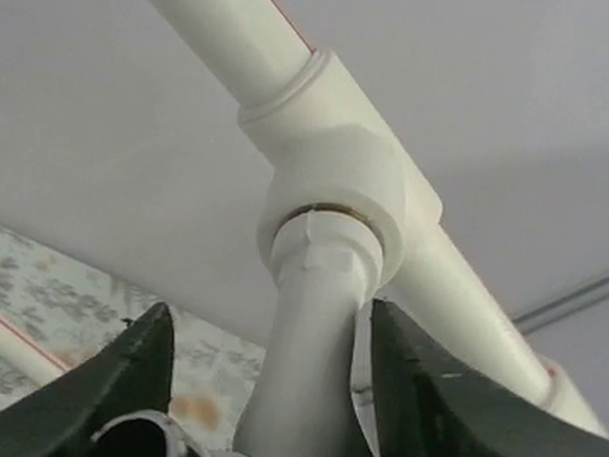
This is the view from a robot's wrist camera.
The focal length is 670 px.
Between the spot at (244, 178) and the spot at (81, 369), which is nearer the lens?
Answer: the spot at (81, 369)
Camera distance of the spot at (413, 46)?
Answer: 53.9 centimetres
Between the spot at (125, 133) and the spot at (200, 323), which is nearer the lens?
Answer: the spot at (125, 133)
